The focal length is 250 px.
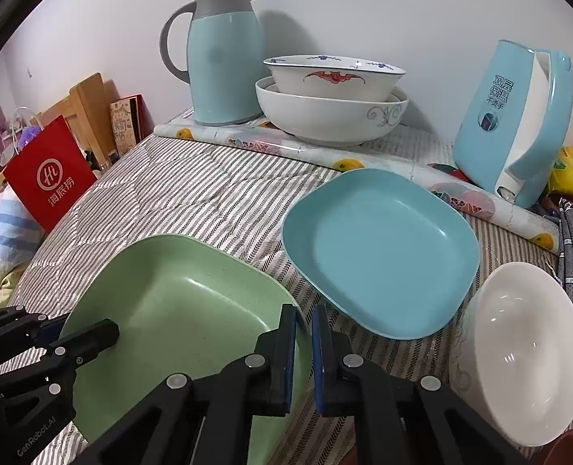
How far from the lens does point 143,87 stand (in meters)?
0.55

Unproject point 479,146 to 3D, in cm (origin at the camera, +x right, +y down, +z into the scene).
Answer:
(22.3, -10.6, 21.6)

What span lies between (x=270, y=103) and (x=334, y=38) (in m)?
0.21

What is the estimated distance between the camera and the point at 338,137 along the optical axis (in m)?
0.25

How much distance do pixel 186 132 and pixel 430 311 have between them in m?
0.37

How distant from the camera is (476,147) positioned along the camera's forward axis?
0.730ft

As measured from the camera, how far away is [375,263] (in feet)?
0.61

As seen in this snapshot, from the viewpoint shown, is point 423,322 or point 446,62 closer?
point 423,322

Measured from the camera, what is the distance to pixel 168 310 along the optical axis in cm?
14.7

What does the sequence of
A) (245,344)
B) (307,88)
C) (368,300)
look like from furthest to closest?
(307,88)
(368,300)
(245,344)

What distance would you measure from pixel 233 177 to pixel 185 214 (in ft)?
0.23

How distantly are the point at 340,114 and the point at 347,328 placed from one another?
0.639ft

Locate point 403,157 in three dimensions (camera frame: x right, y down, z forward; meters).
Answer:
(0.150, -0.099, 0.289)

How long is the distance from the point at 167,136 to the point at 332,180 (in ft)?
0.98

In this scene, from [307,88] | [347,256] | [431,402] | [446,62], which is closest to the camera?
[431,402]

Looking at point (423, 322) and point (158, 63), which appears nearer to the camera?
point (423, 322)

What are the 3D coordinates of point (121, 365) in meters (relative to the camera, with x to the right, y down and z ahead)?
(-0.111, 0.085, 0.121)

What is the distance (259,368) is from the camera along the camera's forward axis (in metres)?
0.07

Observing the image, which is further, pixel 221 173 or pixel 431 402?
pixel 221 173

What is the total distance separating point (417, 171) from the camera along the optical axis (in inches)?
8.98

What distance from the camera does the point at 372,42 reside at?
293mm

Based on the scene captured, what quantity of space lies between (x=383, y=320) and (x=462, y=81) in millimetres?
377

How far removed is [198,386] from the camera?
6.6 centimetres
